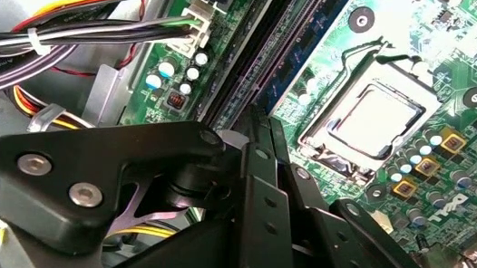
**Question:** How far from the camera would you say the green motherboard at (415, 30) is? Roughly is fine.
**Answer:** ~17cm

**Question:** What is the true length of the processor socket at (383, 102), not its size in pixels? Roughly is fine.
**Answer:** ~7cm

